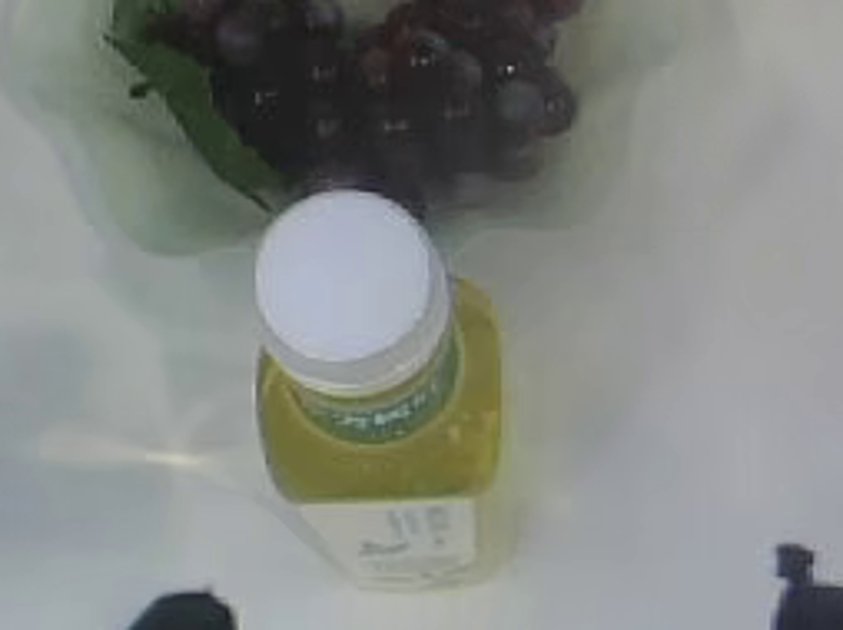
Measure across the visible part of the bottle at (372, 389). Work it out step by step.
Actual span ≈ 5.7 cm
Edges: (259, 394), (497, 385)
Span in the image = sqrt((497 - 259)^2 + (394 - 385)^2) = 238 px
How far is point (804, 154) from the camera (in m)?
0.559
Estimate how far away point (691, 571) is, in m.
0.508
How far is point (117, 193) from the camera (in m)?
0.521
